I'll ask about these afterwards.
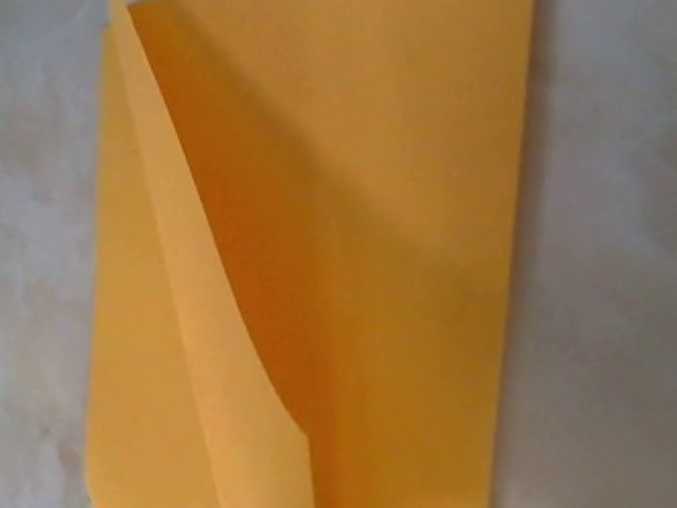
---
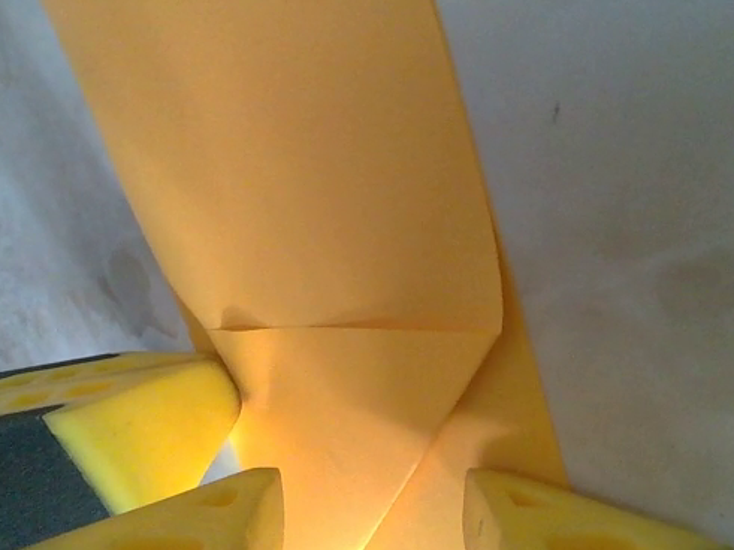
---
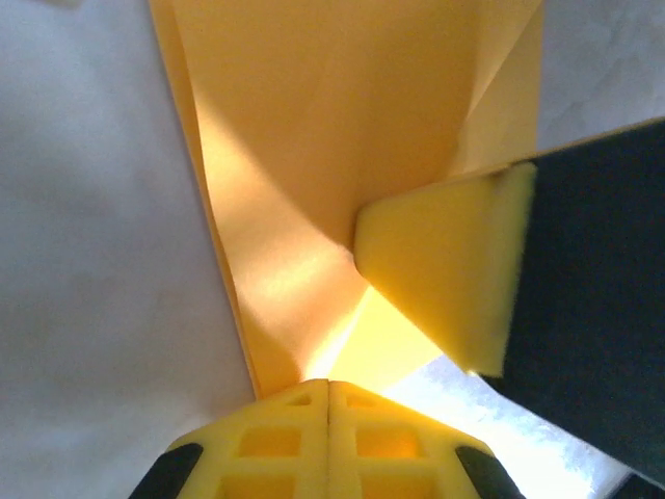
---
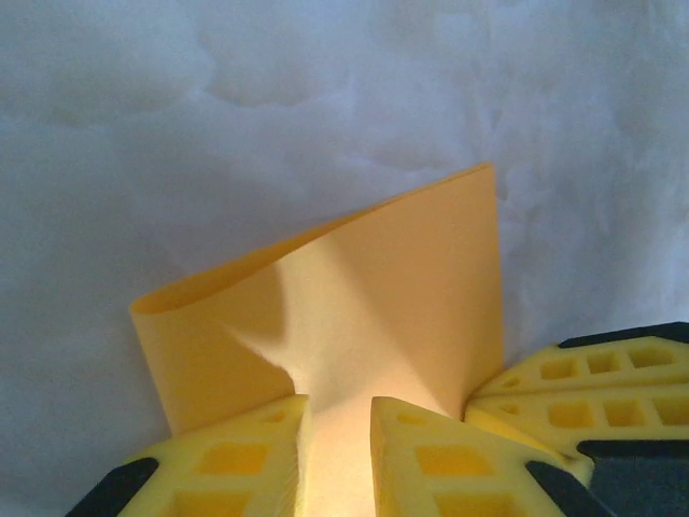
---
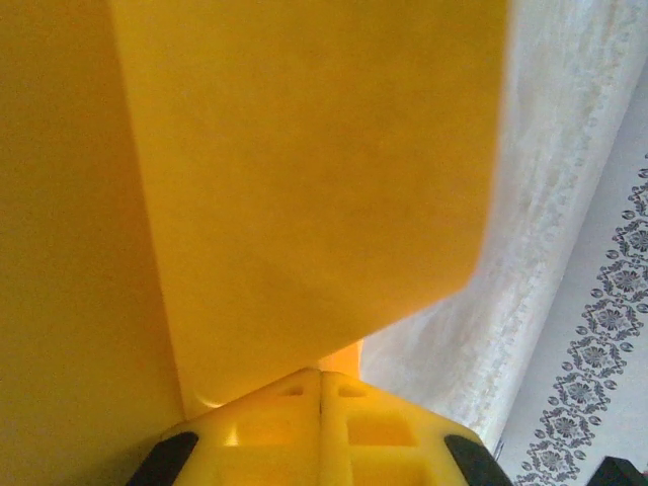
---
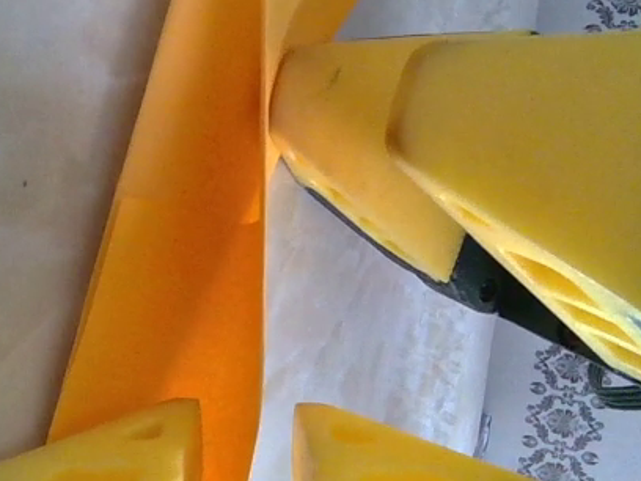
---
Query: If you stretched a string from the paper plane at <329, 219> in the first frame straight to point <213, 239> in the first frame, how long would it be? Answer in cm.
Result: around 2.6 centimeters
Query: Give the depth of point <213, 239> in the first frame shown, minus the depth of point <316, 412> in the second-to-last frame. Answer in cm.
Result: 6.7 centimeters
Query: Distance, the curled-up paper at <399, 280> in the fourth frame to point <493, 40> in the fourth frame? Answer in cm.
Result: around 6.5 centimeters
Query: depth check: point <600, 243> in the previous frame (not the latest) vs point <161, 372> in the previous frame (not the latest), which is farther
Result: point <600, 243> in the previous frame (not the latest)
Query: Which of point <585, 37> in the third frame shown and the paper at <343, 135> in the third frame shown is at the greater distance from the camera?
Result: point <585, 37> in the third frame shown
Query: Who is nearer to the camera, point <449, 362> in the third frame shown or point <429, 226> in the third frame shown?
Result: point <429, 226> in the third frame shown
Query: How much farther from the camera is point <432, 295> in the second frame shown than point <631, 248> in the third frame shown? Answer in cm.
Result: 3.4 centimeters
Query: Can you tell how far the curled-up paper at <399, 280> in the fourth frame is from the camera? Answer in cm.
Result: around 10.2 centimeters
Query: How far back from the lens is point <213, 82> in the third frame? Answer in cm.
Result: around 6.5 centimeters
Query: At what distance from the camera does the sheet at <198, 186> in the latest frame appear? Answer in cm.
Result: around 9.9 centimeters
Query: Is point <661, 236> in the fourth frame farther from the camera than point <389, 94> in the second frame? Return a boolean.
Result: true
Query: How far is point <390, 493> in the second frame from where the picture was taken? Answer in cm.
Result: around 11.1 centimeters
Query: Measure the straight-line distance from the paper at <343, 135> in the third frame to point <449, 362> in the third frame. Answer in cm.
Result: around 8.0 centimeters
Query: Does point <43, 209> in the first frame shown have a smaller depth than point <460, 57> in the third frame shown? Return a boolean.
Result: false
